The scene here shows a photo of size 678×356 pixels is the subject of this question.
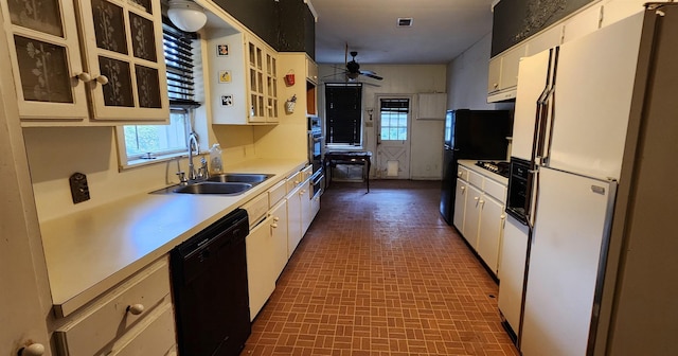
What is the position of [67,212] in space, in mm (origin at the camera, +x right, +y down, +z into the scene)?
(-1214, 154, 1386)

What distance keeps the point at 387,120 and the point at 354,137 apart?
854mm

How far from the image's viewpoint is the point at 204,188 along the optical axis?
223cm

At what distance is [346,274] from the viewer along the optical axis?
2758 mm

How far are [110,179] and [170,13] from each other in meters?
1.10

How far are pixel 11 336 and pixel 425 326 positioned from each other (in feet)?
6.62

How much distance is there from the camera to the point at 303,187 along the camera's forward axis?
3.30 m

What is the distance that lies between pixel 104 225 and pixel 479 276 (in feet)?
8.96

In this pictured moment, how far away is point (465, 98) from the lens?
5609 millimetres

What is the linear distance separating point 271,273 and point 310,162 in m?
1.88

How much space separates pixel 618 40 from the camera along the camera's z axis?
1.13 meters

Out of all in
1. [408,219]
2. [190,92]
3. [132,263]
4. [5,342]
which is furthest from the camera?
[408,219]

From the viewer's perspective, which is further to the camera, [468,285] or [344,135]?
[344,135]

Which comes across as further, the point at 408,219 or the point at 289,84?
the point at 408,219

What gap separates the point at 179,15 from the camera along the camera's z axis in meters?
1.95

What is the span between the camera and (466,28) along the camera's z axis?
429 centimetres

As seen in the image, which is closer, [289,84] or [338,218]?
[289,84]

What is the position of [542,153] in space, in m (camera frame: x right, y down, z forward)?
(1.05, -0.13, 1.60)

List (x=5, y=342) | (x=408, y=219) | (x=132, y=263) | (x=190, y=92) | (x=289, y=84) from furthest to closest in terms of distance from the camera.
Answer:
(x=408, y=219) > (x=289, y=84) > (x=190, y=92) > (x=132, y=263) > (x=5, y=342)

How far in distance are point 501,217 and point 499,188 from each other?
24 cm

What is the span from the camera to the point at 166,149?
2.21 metres

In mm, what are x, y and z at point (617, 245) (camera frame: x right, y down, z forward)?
(1013, 245, 1130)

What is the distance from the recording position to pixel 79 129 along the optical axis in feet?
4.76
